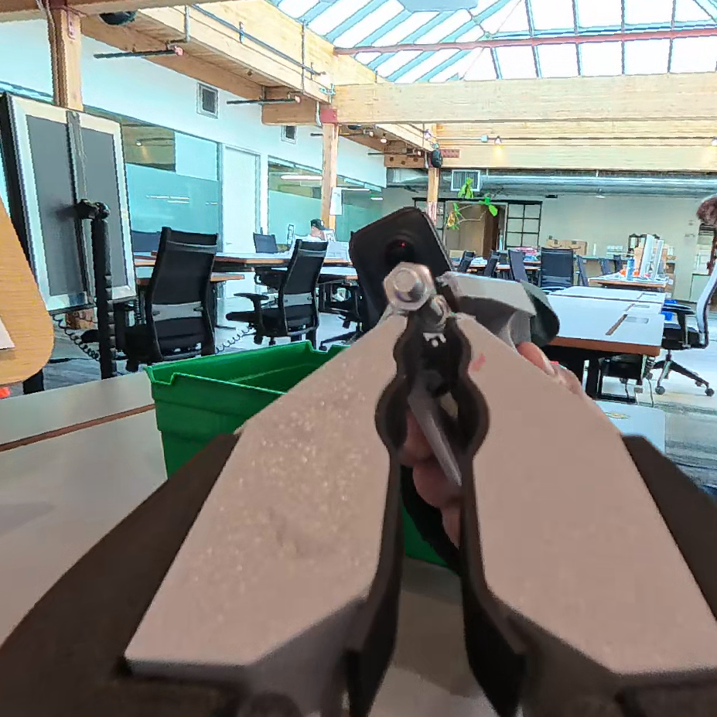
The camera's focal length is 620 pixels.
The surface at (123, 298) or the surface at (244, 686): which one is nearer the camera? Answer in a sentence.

Pretty sure it's the surface at (244, 686).

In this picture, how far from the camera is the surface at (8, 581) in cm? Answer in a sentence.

It's 39.2 cm away.

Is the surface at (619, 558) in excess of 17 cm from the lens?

no

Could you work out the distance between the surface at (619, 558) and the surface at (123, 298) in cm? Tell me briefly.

120.7 cm or so.

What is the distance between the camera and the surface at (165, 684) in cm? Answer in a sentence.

It's roughly 6.5 cm from the lens.

